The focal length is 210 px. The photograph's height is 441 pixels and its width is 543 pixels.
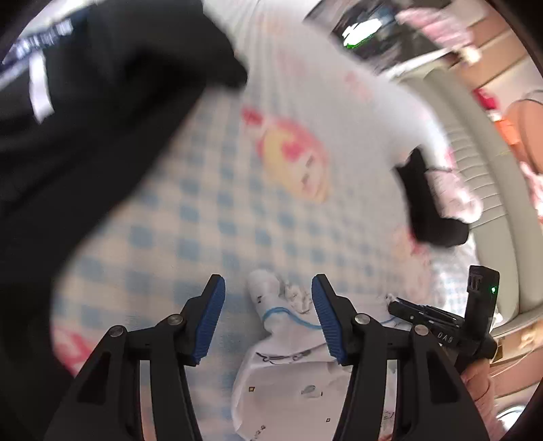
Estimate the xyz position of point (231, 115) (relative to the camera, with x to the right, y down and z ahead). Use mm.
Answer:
(-39, -121, 206)

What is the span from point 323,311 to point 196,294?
2.91 inches

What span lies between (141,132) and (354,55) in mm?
2107

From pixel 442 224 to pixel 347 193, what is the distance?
0.31 meters

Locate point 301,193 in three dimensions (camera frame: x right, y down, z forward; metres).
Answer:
(0.036, -0.033, 0.214)

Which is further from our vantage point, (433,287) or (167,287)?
(433,287)

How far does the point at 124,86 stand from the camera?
0.384ft

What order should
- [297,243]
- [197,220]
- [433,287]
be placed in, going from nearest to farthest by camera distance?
[197,220]
[297,243]
[433,287]

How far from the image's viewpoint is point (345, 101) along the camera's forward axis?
424mm

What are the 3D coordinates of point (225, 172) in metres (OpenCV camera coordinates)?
(-0.035, -0.045, 0.175)

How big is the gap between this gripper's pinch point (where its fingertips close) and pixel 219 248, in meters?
0.04

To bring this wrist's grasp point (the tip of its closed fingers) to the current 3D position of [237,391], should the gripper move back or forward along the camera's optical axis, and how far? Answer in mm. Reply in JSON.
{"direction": "back", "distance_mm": 30}

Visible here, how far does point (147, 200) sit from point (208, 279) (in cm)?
6.6

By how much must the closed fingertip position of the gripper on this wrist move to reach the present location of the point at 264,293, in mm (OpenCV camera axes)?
(-1, 10, 1)

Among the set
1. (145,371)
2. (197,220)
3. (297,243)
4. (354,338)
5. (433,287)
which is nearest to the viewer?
(354,338)

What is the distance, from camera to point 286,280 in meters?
0.16

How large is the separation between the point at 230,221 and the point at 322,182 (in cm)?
13.6

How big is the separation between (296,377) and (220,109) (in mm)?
257

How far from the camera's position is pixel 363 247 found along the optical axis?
0.24m

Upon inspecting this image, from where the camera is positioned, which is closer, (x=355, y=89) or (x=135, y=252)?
(x=135, y=252)

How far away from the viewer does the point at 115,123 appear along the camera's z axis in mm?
112

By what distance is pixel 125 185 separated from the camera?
0.367 ft

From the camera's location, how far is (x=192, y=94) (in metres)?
0.17

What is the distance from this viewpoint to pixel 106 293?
8.6 centimetres

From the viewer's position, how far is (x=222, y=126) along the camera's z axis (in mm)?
193

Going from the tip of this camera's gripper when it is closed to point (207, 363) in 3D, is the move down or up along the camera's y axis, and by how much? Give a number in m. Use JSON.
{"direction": "down", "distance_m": 0.049}
